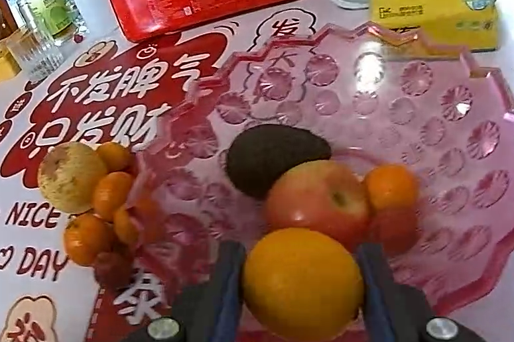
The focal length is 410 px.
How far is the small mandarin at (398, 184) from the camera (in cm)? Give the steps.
Actual span: about 3.7 cm
Edge pixels: (365, 188), (419, 183)
Span in the image = sqrt((419 - 365)^2 + (188 - 183)^2) = 54 px
Distance = focal length * actual span / span in the image = 410 * 3.7 / 54 = 28.1 cm
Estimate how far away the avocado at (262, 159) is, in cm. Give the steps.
Actual span: about 7.0 cm
Edge pixels: (229, 181), (309, 130)
Span in the image = sqrt((309 - 229)^2 + (181 - 130)^2) = 95 px
Distance = focal length * actual span / span in the image = 410 * 7.0 / 95 = 30.2 cm
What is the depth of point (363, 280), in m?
0.109
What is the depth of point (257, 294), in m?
0.105
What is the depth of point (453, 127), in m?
0.291
